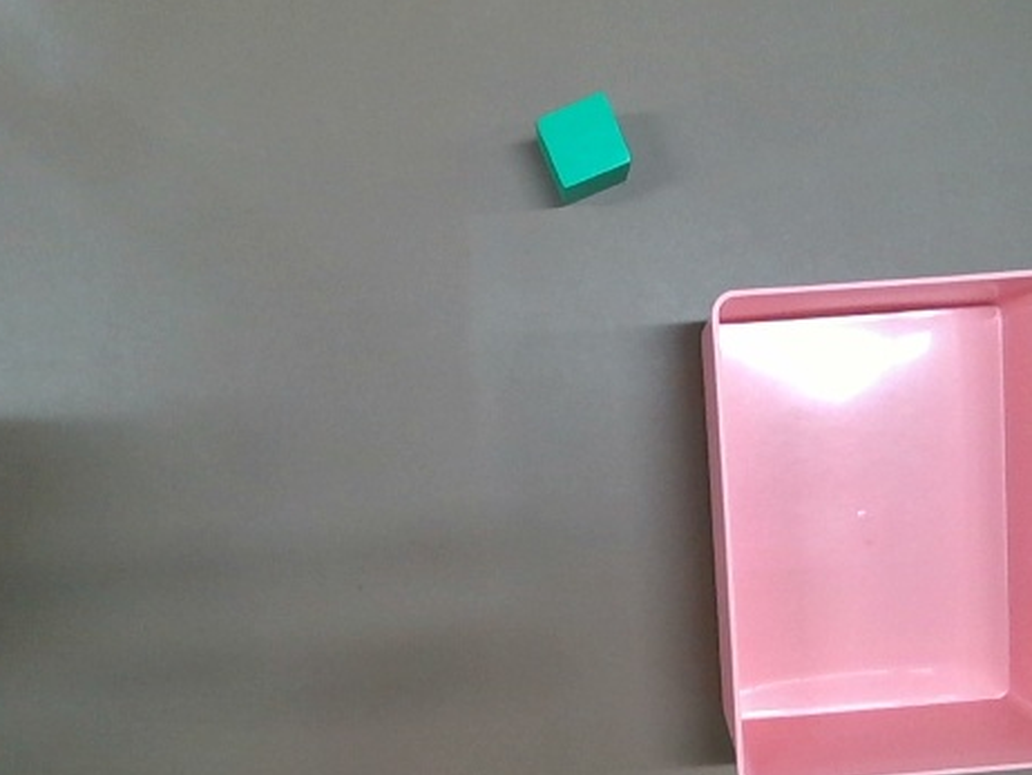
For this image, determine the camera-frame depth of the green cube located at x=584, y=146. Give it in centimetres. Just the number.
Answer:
56.6
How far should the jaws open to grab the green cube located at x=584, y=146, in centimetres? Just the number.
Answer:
5.0
